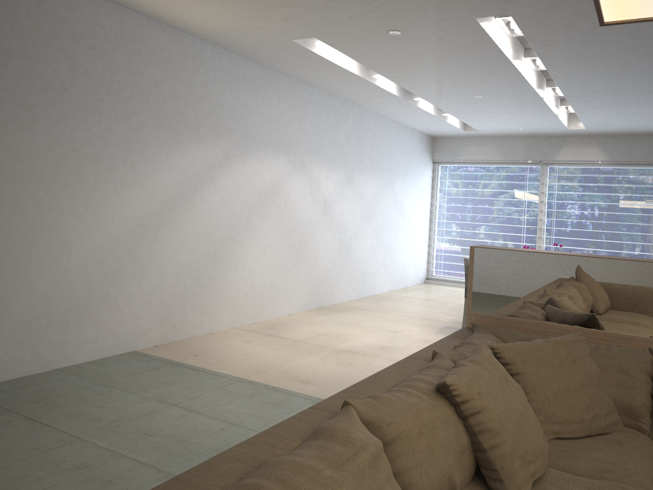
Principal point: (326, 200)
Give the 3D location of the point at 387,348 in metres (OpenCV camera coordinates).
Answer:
(0.52, 1.26, 4.81)

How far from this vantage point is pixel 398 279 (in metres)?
8.61

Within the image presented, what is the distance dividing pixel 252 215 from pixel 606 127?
17.2 ft

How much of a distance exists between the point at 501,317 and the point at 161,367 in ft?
7.70

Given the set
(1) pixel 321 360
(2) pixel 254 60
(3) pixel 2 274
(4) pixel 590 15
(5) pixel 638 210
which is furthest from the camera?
(5) pixel 638 210

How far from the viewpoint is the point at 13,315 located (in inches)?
135

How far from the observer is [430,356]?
2076 mm

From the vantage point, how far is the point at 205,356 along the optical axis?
4.20 meters

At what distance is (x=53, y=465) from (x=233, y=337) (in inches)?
98.0

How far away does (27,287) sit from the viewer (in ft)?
11.4

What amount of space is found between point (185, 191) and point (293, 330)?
1.68 meters

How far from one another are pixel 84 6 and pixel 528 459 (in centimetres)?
367

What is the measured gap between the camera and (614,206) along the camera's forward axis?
27.6 ft

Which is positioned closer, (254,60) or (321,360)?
(321,360)

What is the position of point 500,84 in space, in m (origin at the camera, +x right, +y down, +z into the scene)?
(1.74, -1.16, 5.64)

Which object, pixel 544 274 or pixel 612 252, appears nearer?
pixel 544 274

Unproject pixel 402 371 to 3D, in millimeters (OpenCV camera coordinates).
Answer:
(251, 563, 1858)

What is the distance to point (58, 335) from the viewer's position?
3686mm

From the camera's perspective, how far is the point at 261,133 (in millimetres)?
5476

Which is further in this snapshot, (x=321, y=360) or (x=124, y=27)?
(x=321, y=360)

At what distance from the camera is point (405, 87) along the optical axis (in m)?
6.01

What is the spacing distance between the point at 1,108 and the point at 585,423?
3.38 m

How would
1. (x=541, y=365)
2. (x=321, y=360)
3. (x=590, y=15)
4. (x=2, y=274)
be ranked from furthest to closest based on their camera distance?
(x=321, y=360)
(x=590, y=15)
(x=2, y=274)
(x=541, y=365)
